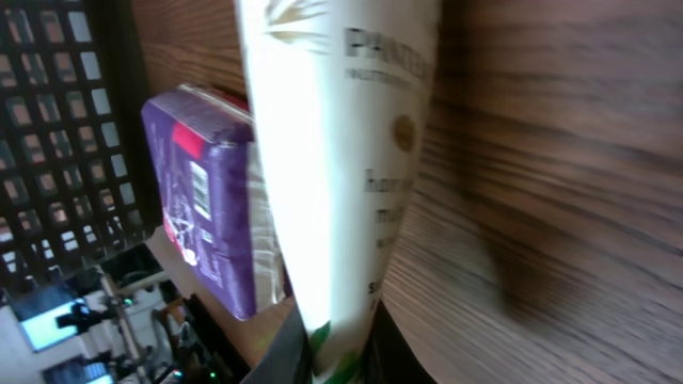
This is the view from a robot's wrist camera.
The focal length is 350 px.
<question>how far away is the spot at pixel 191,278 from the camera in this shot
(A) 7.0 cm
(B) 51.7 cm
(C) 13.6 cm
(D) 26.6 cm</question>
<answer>B</answer>
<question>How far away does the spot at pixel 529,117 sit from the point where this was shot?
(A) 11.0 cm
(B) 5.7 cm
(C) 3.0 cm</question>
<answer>A</answer>
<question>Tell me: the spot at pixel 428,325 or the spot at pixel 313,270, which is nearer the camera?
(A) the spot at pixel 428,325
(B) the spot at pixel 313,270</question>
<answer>B</answer>
